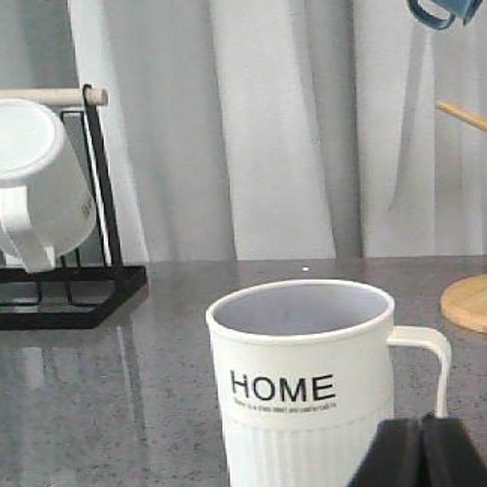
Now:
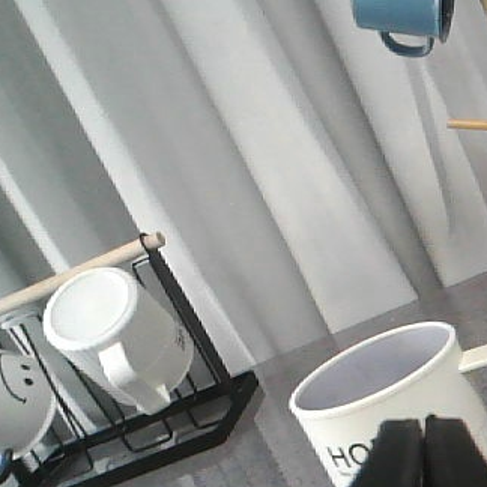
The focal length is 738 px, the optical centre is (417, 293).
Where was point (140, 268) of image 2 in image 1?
[69, 119]
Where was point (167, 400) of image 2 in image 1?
[51, 264]
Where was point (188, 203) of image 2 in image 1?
[140, 74]
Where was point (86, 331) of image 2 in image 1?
out of view
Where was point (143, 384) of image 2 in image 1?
[34, 238]
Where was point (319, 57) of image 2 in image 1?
out of view
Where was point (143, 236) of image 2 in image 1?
[87, 88]
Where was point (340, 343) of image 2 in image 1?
[243, 272]
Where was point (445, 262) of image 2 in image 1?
[375, 233]
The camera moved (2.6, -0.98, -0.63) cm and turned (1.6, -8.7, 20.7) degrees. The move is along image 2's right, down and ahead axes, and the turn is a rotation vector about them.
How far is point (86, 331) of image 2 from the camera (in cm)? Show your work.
Same point in image 1: out of view, so can't triangulate
Estimated depth ≈ 58.0 cm
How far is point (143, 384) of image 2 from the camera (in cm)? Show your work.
Same point in image 1: (34, 238)
Lens distortion: small
With the camera's turn undone = (34, 238) rotated by (-1.6, 8.7, -20.7) degrees = (173, 372)
Shift in x = 173 - 143 = 30 px
Pixels from centre = 173 - 417 = -244 px
Depth = (focal length * move right - pixels from centre * move ahead) / shift = (738 * 2.6 - (-244) * (-0.63)) / 30 = (1918.8 - 153.72) / 30 = 1765.08 / 30 = 58.8 cm
